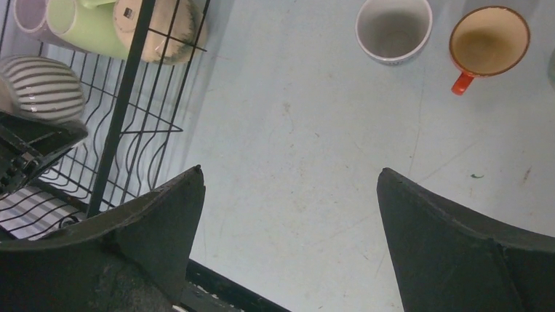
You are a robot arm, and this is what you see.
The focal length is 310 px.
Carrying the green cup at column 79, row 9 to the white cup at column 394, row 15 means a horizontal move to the right in the frame.
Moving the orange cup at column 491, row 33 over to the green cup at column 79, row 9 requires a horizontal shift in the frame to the left.
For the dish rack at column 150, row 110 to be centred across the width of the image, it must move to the right.
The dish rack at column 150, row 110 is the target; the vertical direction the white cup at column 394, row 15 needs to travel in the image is down.
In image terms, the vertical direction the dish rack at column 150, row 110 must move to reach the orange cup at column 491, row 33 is up.
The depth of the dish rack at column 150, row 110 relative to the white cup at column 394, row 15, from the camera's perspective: farther.
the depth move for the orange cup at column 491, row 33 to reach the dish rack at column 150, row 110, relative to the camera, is farther
